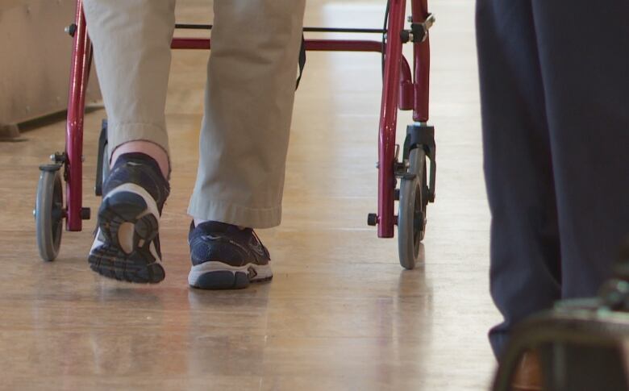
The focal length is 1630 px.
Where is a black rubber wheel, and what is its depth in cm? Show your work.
Pixel: (412, 210)
Endpoints: (407, 268), (417, 148)
Size in pixels = √((417 - 407)² + (268 - 148)²) = 120 px
Real size ≈ 19.2 cm
Depth = focal length · real size / size in pixels = 1630 · 19.2 / 120 = 260.8 cm
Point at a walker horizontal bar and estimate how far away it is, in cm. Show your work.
Pixel: (306, 28)
Endpoints: (175, 27), (385, 31)
Size in pixels = √((385 - 175)² + (31 - 27)²) = 210 px
Real size ≈ 38.2 cm
Depth = focal length · real size / size in pixels = 1630 · 38.2 / 210 = 296.5 cm
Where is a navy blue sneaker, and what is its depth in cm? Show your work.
Pixel: (130, 221)
Endpoints: (125, 280), (138, 153)
Size in pixels = √((138 - 125)² + (280 - 153)²) = 128 px
Real size ≈ 17.9 cm
Depth = focal length · real size / size in pixels = 1630 · 17.9 / 128 = 227.9 cm
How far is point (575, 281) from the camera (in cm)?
183.9
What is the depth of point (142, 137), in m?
2.330
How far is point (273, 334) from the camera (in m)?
2.316
